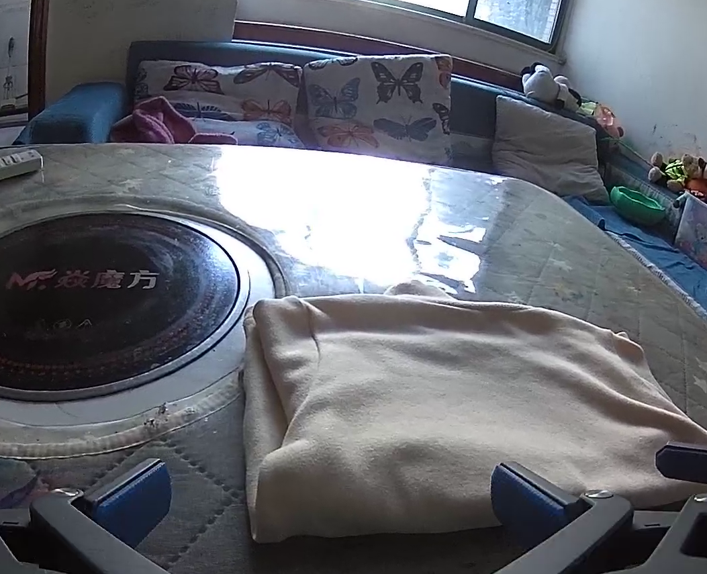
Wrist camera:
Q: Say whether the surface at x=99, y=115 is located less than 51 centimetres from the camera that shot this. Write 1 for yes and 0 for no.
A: 0
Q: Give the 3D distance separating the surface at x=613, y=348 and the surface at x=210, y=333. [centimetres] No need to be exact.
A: 27 centimetres
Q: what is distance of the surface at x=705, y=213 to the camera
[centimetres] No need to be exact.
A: 173 centimetres
